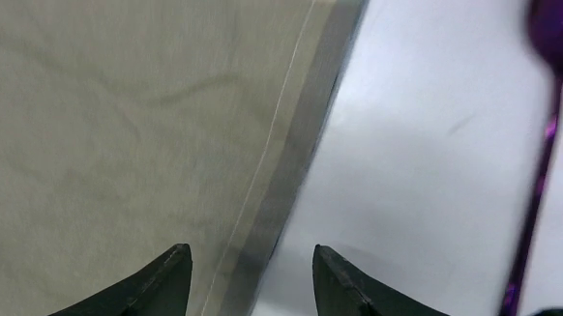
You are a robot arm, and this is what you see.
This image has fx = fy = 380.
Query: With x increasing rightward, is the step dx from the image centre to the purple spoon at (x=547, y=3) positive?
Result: yes
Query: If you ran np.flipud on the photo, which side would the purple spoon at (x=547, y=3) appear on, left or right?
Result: right
